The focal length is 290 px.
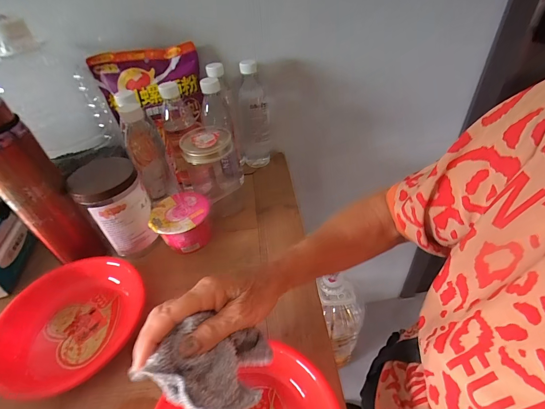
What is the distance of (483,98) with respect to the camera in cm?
71.7

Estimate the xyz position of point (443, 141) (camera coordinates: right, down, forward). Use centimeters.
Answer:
(46.8, -17.2, 80.4)

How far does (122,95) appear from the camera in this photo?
1.591 feet

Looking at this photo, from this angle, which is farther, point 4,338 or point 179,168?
point 179,168

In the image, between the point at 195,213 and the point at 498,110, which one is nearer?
the point at 498,110

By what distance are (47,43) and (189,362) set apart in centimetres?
55.4

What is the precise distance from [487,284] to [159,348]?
273 millimetres

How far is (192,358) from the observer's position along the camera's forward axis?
23.5 cm

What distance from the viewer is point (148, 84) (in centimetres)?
55.3

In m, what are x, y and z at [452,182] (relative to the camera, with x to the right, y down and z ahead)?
(0.169, -0.021, 0.276)

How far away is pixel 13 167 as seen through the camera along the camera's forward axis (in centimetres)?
38.3

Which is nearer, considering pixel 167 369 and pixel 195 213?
pixel 167 369

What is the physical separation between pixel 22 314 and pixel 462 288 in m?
0.534

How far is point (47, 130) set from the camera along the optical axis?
567 mm

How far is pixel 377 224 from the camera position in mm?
348

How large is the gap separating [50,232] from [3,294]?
13.3 centimetres

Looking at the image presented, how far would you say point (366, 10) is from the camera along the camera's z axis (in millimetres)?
652

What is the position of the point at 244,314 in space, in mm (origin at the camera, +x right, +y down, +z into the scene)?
(-24, 94, 253)

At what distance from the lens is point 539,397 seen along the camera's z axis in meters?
0.188

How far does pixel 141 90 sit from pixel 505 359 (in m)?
0.624

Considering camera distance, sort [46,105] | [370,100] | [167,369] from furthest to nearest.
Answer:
[370,100] > [46,105] > [167,369]

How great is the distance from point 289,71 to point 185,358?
54.8cm

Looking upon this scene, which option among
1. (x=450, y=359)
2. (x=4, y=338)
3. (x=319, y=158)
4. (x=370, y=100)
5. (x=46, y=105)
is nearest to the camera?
(x=450, y=359)
